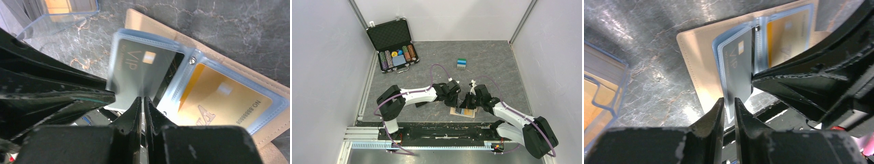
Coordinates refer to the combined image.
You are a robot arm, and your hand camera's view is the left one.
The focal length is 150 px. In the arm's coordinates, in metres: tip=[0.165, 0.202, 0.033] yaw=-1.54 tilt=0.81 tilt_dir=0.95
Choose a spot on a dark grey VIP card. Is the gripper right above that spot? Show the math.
Dark grey VIP card: at (143, 68)
Spot straight below the gripper: (157, 90)
Offset right in the picture ≈ 0.006 m, after correcting for the viewing angle (in raw pixels, the point is left of the landing spot)
Offset up in the picture ≈ 0.036 m
Picture right, in the arm's axes = (cos(yaw), sin(yaw)) = (cos(-1.54), sin(-1.54)) = (0.031, -1.000)
Picture up, in the arm's axes = (-sin(yaw), cos(yaw)) = (1.000, 0.031)
Move = offset right * picture right + offset up * picture up = 0.006 * (0.031, -1.000) + 0.036 * (1.000, 0.031) = (0.036, -0.005) m
New position = tip + move = (0.165, 0.202) + (0.036, -0.005) = (0.201, 0.197) m
Length of the move = sqrt(0.036^2 + (-0.005)^2) = 0.036 m
Lined up (within 0.02 m)? 0.036 >= 0.02, so no
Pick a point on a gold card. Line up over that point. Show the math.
Gold card: at (219, 99)
Spot straight below the gripper: (157, 90)
Offset right in the picture ≈ 0.064 m
Offset up in the picture ≈ 0.016 m, after correcting for the viewing angle (in raw pixels, the point is below the landing spot)
Picture right, in the arm's axes = (cos(yaw), sin(yaw)) = (cos(-1.54), sin(-1.54)) = (0.031, -1.000)
Picture up, in the arm's axes = (-sin(yaw), cos(yaw)) = (1.000, 0.031)
Move = offset right * picture right + offset up * picture up = 0.064 * (0.031, -1.000) + 0.016 * (1.000, 0.031) = (0.018, -0.064) m
New position = tip + move = (0.165, 0.202) + (0.018, -0.064) = (0.183, 0.138) m
Length of the move = sqrt(0.018^2 + (-0.064)^2) = 0.066 m
Already lined up (within 0.02 m)? 0.066 >= 0.02, so no
